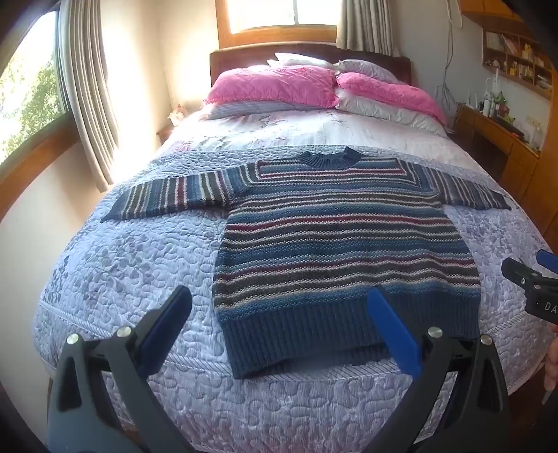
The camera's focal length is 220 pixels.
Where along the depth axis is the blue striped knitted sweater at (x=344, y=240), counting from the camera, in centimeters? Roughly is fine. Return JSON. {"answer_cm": 38}
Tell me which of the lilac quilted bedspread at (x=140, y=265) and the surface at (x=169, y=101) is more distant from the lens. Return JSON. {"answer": "surface at (x=169, y=101)"}
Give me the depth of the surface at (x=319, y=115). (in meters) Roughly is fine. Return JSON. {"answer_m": 0.88}
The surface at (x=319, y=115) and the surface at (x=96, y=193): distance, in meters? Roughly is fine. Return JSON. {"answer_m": 1.31}
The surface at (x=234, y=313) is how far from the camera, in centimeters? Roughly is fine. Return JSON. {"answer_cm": 29}
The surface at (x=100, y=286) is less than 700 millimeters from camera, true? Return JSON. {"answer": true}
